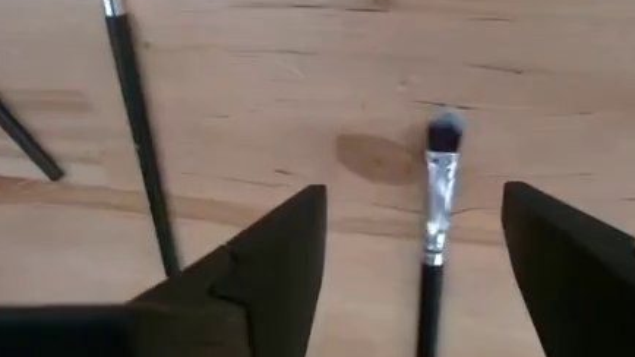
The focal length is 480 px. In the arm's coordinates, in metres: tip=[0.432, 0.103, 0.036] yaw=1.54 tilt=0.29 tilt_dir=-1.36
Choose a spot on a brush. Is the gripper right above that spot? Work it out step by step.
Brush: pixel (445, 128)
Where the gripper would land: (450, 128)
Offset right in the image ≈ -0.002 m
Offset up in the image ≈ 0.000 m
Image right, in the arm's axes = (cos(yaw), sin(yaw)) = (cos(1.54), sin(1.54)) = (0.031, 1.000)
Image up, in the arm's axes = (-sin(yaw), cos(yaw)) = (-1.000, 0.031)
Move = offset right · image right + offset up · image up = -0.002 · (0.031, 1.000) + 0.000 · (-1.000, 0.031) = (0.000, -0.002) m
Target = tip + move = (0.432, 0.103) + (0.000, -0.002) = (0.432, 0.101) m
Distance to move = √(0.000² + (-0.002)²) = 0.002 m
Lined up (within 0.02 m)? 0.002 < 0.02, so yes
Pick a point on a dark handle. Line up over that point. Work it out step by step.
Dark handle: pixel (432, 272)
Where the gripper would land: (450, 128)
Offset right in the image ≈ -0.002 m
Offset up in the image ≈ -0.054 m
Image right, in the arm's axes = (cos(yaw), sin(yaw)) = (cos(1.54), sin(1.54)) = (0.031, 1.000)
Image up, in the arm's axes = (-sin(yaw), cos(yaw)) = (-1.000, 0.031)
Move = offset right · image right + offset up · image up = -0.002 · (0.031, 1.000) + (-0.054) · (-1.000, 0.031) = (0.054, -0.004) m
Target = tip + move = (0.432, 0.103) + (0.054, -0.004) = (0.486, 0.099) m
Distance to move = √(0.054² + (-0.004)²) = 0.054 m
Lined up before moving (within 0.02 m)? 0.054 ≥ 0.02, so no
